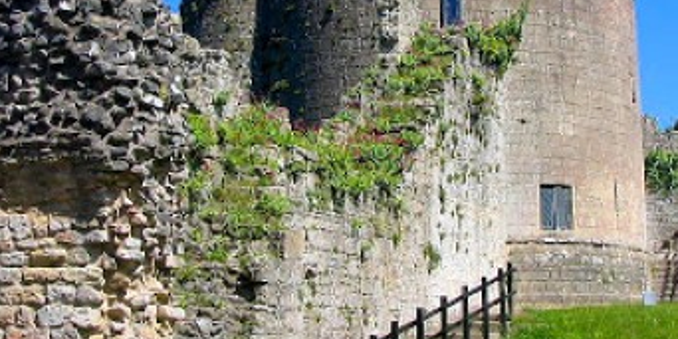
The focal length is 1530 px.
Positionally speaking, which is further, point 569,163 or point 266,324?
point 569,163

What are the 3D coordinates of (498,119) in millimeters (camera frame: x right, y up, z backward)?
(3032, 940, -28917)

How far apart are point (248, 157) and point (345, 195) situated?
7.46 feet

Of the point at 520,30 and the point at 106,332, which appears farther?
the point at 520,30

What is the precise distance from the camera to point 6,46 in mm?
12845

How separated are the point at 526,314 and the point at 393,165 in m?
4.00

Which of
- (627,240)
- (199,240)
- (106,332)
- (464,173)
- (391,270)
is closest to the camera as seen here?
(106,332)

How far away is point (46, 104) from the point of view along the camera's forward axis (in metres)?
12.7

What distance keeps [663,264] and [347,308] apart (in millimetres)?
19346

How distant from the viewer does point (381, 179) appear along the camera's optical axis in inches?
798

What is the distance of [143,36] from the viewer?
13.2 meters

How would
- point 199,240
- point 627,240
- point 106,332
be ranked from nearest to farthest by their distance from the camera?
point 106,332
point 199,240
point 627,240

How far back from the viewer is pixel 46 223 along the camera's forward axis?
12754 mm

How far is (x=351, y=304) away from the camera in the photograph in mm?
19090

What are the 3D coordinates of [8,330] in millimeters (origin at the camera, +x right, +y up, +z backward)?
(-2686, -1306, -12614)

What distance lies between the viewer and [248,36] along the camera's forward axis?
32340 millimetres

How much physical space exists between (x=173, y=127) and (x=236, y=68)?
1678cm

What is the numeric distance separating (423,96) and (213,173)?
7312 mm

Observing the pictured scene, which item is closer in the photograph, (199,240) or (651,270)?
(199,240)

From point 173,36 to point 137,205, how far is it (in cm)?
189

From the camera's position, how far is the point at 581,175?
99.5ft

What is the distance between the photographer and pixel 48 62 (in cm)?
1275

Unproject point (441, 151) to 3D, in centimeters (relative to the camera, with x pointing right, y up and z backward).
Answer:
(159, 28, -2368)
